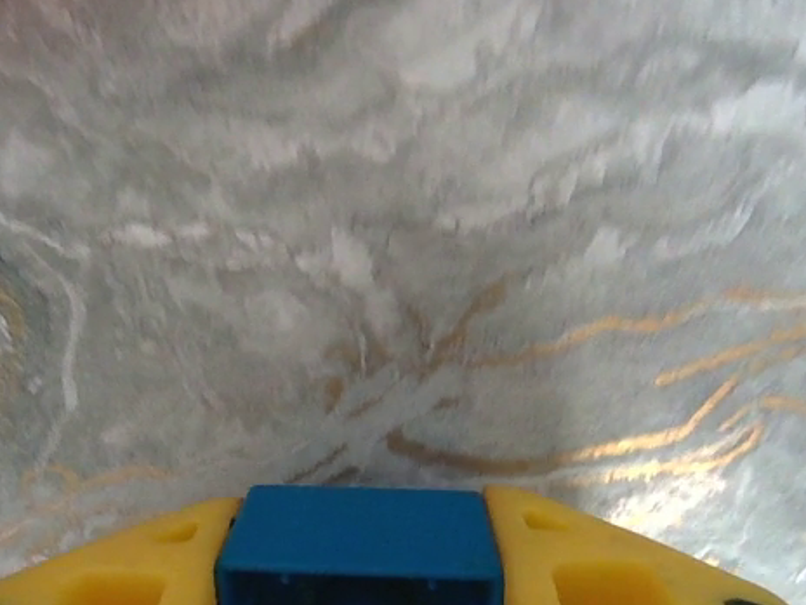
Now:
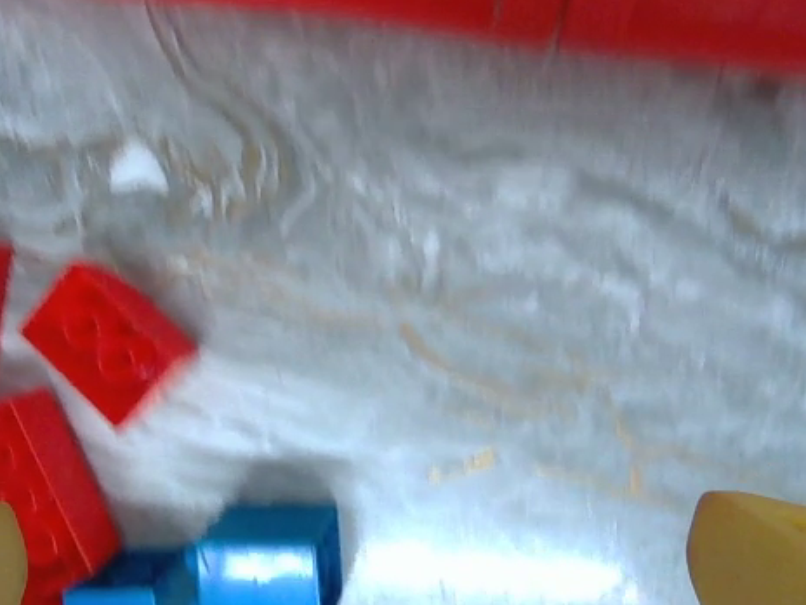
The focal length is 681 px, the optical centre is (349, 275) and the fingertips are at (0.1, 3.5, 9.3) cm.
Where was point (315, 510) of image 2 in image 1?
out of view
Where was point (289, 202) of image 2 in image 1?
[51, 348]
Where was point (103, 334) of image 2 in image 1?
out of view
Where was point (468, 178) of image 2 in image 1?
[335, 94]
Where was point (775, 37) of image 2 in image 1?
out of view
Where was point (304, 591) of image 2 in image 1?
out of view
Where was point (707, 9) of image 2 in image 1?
out of view
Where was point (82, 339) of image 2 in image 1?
out of view
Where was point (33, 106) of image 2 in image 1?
out of view
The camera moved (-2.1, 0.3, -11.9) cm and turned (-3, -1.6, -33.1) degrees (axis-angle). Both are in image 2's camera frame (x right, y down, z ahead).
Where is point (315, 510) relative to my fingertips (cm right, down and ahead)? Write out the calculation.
Match in image 1: out of view, so can't triangulate
Estimated depth ≈ 22.5 cm
Right of the camera = (x - centre x) · depth / focal length = (315 - 349) · 22.5 / 681 = -1.1 cm
Down from the camera = (y - centre y) · depth / focal length = (510 - 275) · 22.5 / 681 = 7.8 cm
Offset = (right, down, depth) - fingertips = (-1.1, 7.8, 22.5) - (0.1, 3.5, 9.3) = (-1.2, 4.3, 13.2) cm
Between the fingers? no
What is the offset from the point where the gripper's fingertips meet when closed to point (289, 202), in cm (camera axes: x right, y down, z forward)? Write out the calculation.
Match in image 1: (51, 348)
Lens distortion: small
Corrected for the turn = (51, 348) rotated by (3, 1.6, 33.1) degrees = (90, 146)
Parallax in x = 90 - 289 = -199 px
Pixels from centre = 90 - 349 = -259 px
Depth = (focal length · move right - pixels from centre · move ahead) / parallax = (681 · (-2.1) - (-259) · (-11.9)) / (-199) = (-1430.1 - 3082.1) / (-199) = -4512.2 / (-199) = 22.7 cm
Right of the camera = (x - centre x) · depth / focal length = (289 - 349) · 22.7 / 681 = -2.0 cm
Down from the camera = (y - centre y) · depth / focal length = (202 - 275) · 22.7 / 681 = -2.4 cm
Offset = (right, down, depth) - fingertips = (-2.0, -2.4, 22.7) - (0.1, 3.5, 9.3) = (-2.1, -5.9, 13.4) cm
Between the fingers? no
